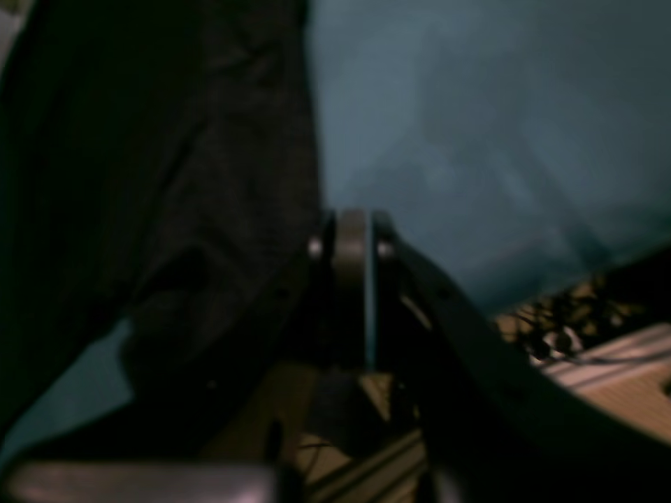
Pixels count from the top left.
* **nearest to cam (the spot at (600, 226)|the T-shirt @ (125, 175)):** the spot at (600, 226)
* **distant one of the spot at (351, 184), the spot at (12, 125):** the spot at (12, 125)
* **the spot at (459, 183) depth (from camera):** 138 mm
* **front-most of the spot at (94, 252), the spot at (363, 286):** the spot at (363, 286)
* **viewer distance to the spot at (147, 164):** 294 mm
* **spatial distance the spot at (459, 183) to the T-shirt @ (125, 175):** 278 mm
